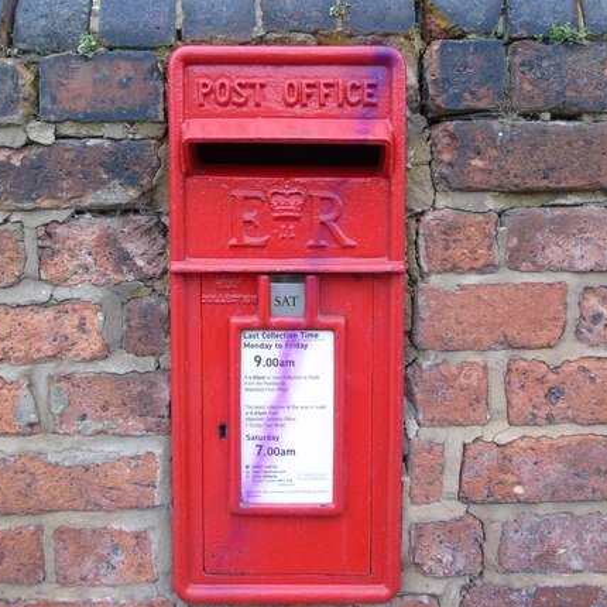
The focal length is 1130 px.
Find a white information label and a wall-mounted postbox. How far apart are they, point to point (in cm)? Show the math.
White information label: pixel (287, 417), depth ≈ 122.2 cm
Wall-mounted postbox: pixel (288, 322), depth ≈ 119.2 cm
Difference across the image ≈ 10.3 cm
Depth difference = 122.2 - 119.2 = 3.0 cm
Total distance = sqrt(difference across the image^2 + depth difference^2) = sqrt(10.3^2 + 3.0^2) = 10.7 cm
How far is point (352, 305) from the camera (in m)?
1.199
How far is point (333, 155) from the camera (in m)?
1.211
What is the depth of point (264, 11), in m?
1.201
